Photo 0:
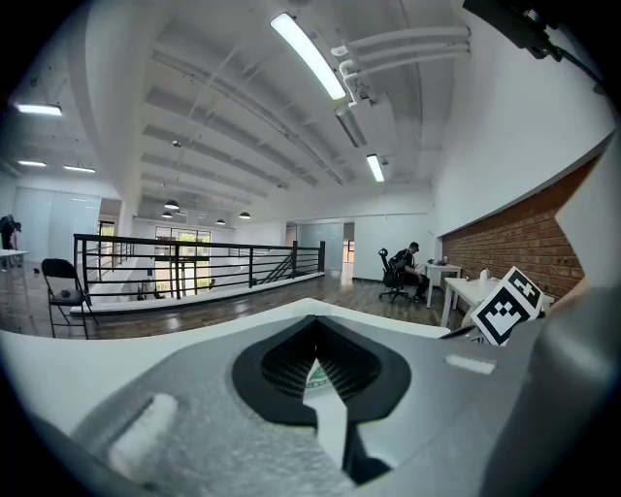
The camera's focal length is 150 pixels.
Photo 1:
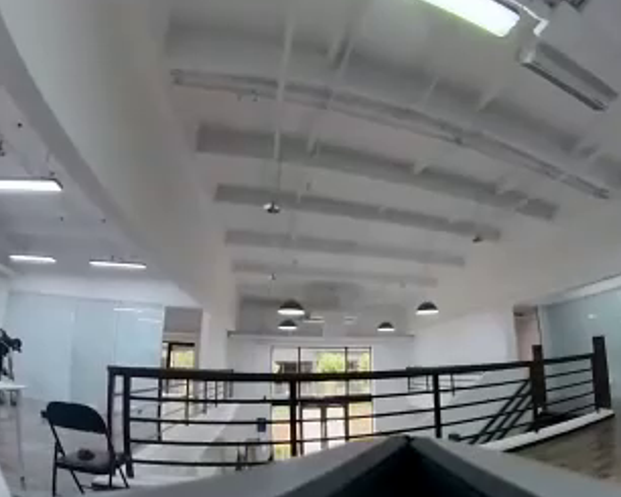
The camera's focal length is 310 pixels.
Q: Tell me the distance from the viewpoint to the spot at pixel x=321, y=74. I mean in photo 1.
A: around 2.43 meters
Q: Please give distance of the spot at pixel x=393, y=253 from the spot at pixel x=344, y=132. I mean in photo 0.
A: around 3.40 meters
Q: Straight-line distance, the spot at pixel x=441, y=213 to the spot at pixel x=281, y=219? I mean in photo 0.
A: around 5.37 meters
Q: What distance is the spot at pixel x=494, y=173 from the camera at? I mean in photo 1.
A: around 3.59 meters
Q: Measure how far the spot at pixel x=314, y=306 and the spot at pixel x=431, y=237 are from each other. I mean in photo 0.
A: around 4.34 meters
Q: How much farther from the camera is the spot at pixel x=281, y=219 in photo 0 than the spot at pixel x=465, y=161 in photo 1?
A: 2.43 meters
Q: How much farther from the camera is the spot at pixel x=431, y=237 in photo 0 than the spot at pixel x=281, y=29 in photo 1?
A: 1.18 meters
